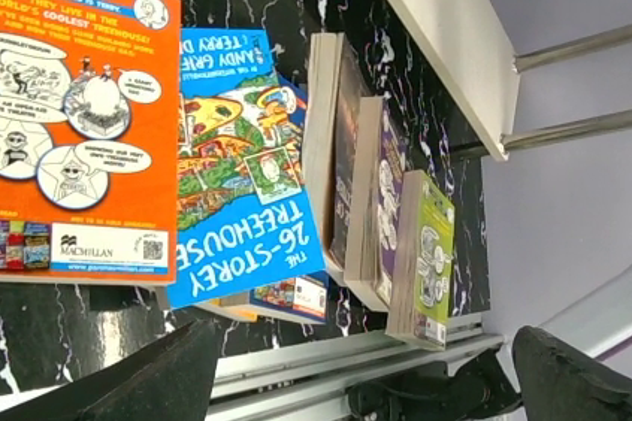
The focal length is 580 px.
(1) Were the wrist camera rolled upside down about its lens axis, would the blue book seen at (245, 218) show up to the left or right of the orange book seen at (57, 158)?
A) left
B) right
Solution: A
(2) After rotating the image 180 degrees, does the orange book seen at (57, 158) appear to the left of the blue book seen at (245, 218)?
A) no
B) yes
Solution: A
